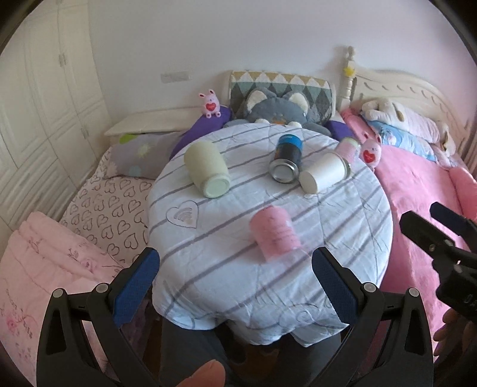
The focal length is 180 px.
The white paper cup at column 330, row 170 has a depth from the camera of 0.33 meters.
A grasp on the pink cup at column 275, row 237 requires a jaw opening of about 0.06 meters.
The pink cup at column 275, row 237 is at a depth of 0.24 meters.
